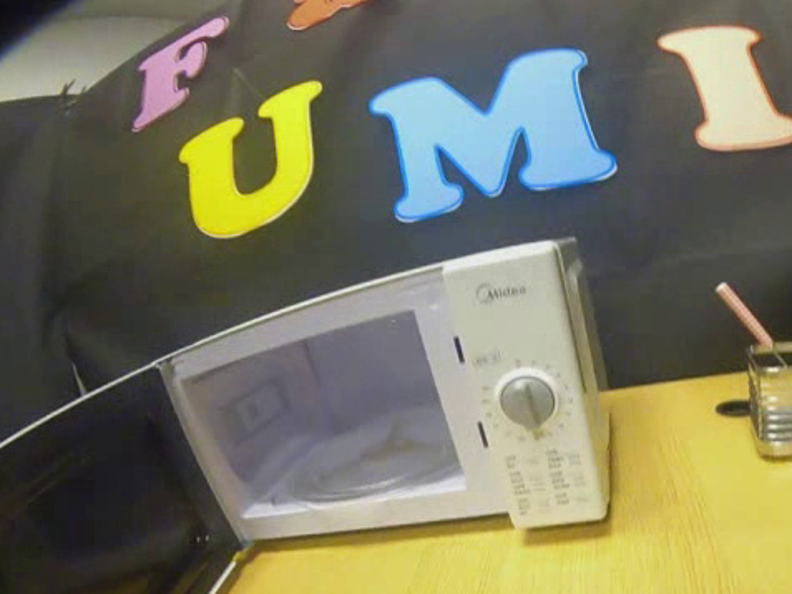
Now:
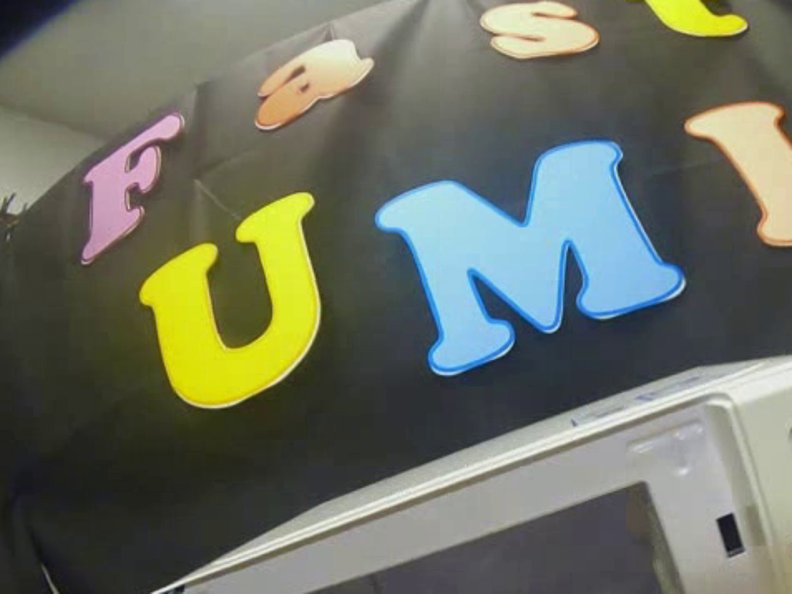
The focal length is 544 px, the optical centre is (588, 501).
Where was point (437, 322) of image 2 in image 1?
[405, 183]
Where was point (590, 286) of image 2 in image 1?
[532, 164]
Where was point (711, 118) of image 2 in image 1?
[685, 36]
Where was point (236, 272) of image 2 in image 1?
[255, 139]
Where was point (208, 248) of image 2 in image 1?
[237, 120]
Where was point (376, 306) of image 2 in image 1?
[359, 168]
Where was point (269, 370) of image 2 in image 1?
[268, 211]
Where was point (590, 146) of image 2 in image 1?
[560, 53]
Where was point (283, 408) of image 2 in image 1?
[278, 240]
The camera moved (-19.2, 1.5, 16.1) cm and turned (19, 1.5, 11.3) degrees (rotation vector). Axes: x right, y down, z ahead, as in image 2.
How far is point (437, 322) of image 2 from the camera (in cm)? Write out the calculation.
Match in image 1: (405, 183)
Lens distortion: too large to triangulate
Depth by eye ≈ 64.0 cm
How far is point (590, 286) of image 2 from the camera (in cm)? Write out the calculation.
Match in image 1: (532, 164)
Lens distortion: too large to triangulate
Depth by eye ≈ 64.0 cm
